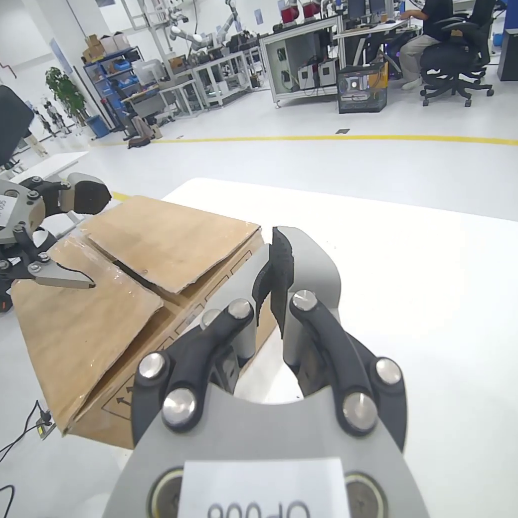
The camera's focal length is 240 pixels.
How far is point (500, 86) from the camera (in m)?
2.373
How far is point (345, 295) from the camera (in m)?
0.365
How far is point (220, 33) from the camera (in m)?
4.498
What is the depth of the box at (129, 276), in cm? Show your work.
True size ≈ 26.1 cm
Opposite edges: (48, 404), (176, 205)
Apparent size = sqrt((176 - 48)^2 + (404 - 205)^2) = 237 px
Distance from the camera = focal length * true size / apparent size = 240 * 26.1 / 237 = 26.4 cm
